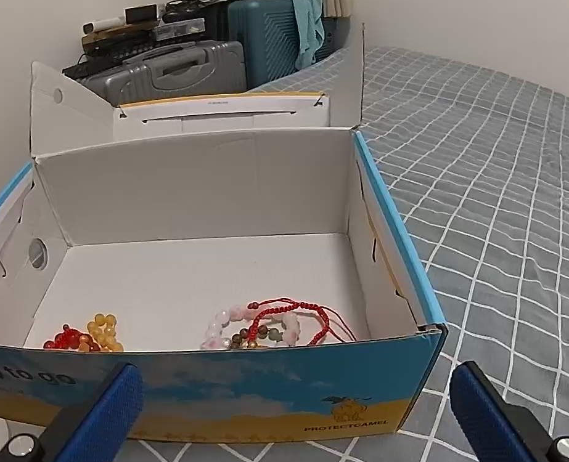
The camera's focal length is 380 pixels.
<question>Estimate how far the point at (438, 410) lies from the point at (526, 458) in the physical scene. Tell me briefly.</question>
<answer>It's about 20.0 centimeters.</answer>
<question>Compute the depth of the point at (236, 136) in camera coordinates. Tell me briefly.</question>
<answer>The camera is 33.7 centimeters from the point at (236, 136).</answer>
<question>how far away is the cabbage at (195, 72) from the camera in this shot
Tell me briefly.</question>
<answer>I can't spot any cabbage.</answer>
